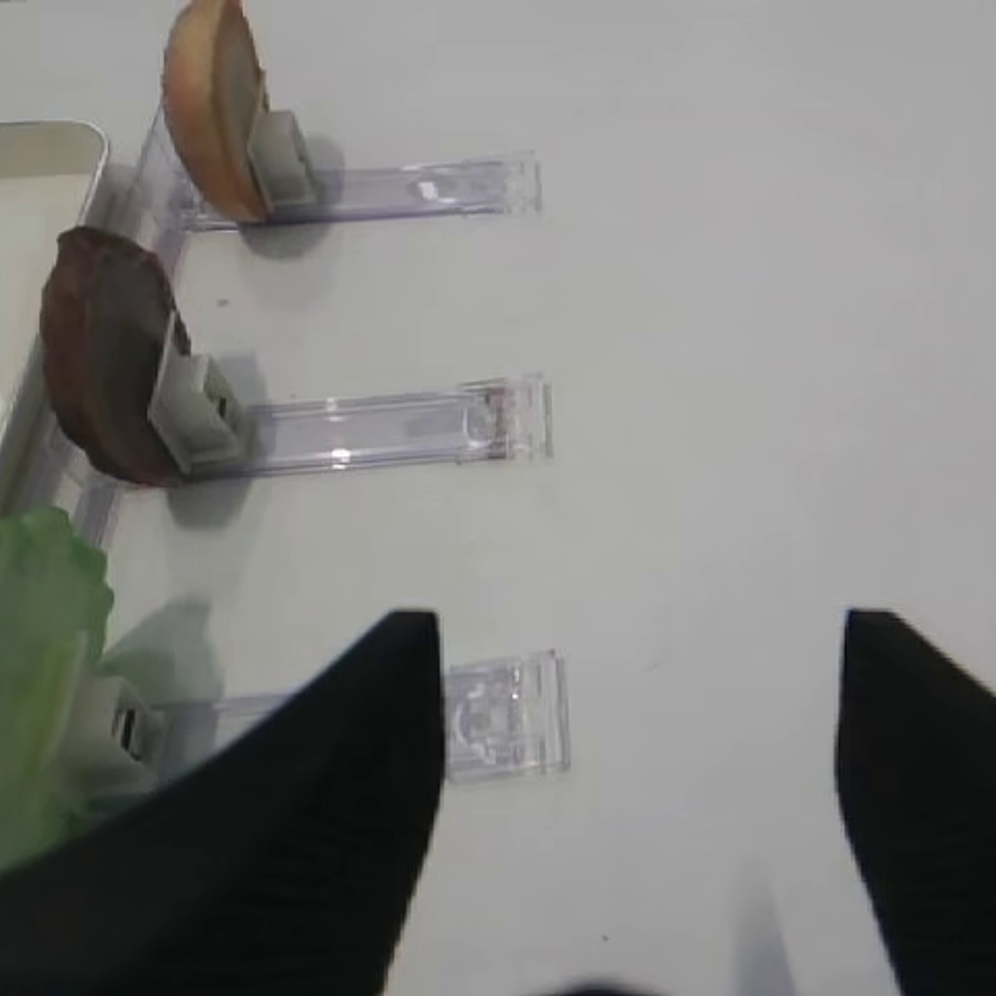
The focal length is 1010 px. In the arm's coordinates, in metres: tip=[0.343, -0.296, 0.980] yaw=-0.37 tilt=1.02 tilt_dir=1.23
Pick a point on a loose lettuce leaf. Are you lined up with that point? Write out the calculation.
Loose lettuce leaf: pixel (25, 665)
Where the gripper would land, going straight down: (658, 994)
Error right in the picture: about -0.170 m
Error up in the picture: about 0.069 m
Picture right, in the arm's axes = (cos(yaw), sin(yaw)) = (cos(-0.37), sin(-0.37)) = (0.932, -0.362)
Picture up, in the arm's axes = (-sin(yaw), cos(yaw)) = (0.362, 0.932)
Move = error right * picture right + error up * picture up = -0.170 * (0.932, -0.362) + 0.069 * (0.362, 0.932) = (-0.133, 0.126) m
Target = tip + move = (0.343, -0.296) + (-0.133, 0.126) = (0.210, -0.170) m
Length of the move = sqrt((-0.133)^2 + 0.126^2) = 0.183 m
Lined up (within 0.02 m)? 0.183 >= 0.02, so no
